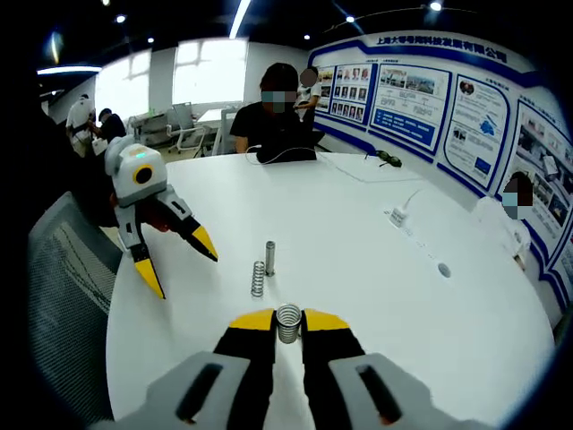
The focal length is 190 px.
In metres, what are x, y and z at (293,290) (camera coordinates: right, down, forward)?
(0.005, 0.093, 0.244)

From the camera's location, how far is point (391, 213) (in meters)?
0.44

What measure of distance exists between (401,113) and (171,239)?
2.64 meters

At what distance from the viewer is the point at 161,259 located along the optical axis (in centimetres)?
25.0

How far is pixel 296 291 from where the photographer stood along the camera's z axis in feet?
0.80

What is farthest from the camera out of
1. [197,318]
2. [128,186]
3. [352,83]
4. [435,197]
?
[352,83]

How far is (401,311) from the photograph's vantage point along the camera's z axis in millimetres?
220

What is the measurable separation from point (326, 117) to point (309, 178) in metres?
3.60

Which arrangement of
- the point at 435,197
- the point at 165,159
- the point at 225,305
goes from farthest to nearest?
the point at 165,159
the point at 435,197
the point at 225,305

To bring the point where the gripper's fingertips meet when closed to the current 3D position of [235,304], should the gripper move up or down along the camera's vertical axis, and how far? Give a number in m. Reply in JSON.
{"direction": "down", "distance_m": 0.042}

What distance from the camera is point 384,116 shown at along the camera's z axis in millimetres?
2082

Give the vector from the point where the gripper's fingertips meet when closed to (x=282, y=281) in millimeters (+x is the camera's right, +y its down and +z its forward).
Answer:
(-14, 21, 128)

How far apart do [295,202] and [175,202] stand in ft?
0.87

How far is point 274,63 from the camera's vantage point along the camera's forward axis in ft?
10.88

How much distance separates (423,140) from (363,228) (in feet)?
6.92

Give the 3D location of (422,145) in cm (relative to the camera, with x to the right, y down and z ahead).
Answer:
(154.4, -88.9, 167.1)

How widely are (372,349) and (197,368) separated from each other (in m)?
0.22

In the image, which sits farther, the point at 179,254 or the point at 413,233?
the point at 413,233

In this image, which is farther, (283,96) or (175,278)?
(283,96)

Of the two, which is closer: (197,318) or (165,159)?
(197,318)

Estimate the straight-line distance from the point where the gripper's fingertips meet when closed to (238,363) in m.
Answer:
0.08

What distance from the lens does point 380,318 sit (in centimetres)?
21.2

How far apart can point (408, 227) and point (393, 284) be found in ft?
0.69

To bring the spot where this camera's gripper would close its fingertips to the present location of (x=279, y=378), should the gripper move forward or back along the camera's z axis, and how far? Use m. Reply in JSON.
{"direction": "forward", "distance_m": 0.021}

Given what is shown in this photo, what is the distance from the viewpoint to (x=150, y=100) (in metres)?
2.75

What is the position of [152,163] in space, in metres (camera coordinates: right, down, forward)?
(-0.159, -0.068, 0.170)

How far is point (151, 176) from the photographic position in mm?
180
